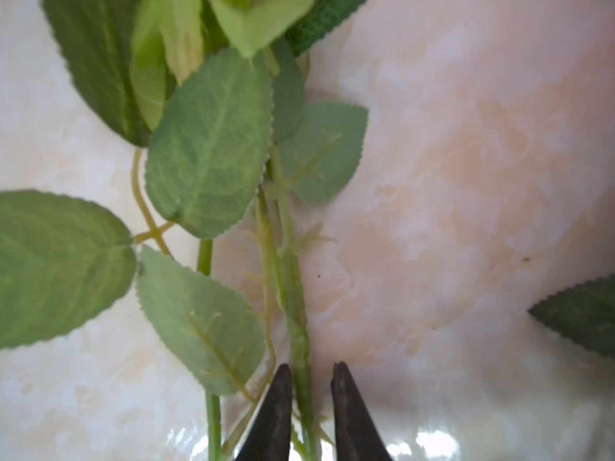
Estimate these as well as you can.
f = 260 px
The spot at (294, 417) appears at a camera distance of 96 millimeters.
The actual distance between the spot at (40, 79) and the spot at (294, 417) is close to 170 millimeters.
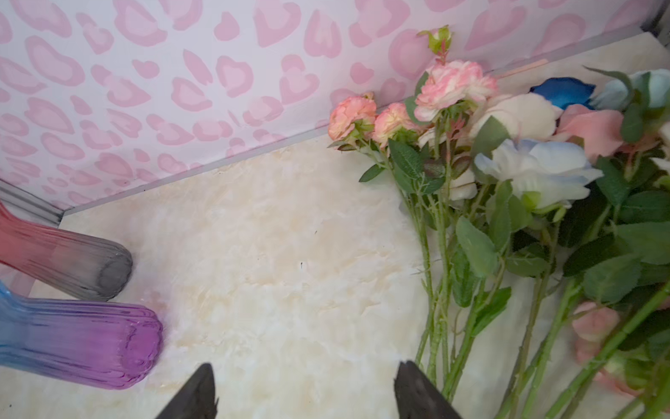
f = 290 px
The spot at (337, 118) appears at a camera distance of 400 millimeters.
The actual distance between the spot at (578, 216) and the spot at (57, 122) is close to 753 millimeters.
